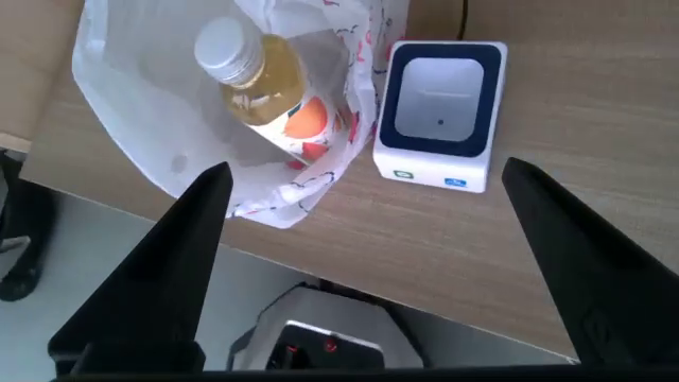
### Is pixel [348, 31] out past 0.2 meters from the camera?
Yes

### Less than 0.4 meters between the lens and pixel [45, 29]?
No

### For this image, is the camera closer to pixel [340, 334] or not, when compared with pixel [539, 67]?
No

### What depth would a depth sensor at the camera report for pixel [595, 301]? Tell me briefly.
Seen from the camera, pixel [595, 301] lies at a depth of 0.077 meters.

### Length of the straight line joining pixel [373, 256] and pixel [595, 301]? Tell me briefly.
Pixel [373, 256] and pixel [595, 301] sit about 0.258 meters from each other.

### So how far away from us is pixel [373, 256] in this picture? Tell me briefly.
The depth of pixel [373, 256] is 0.331 meters.

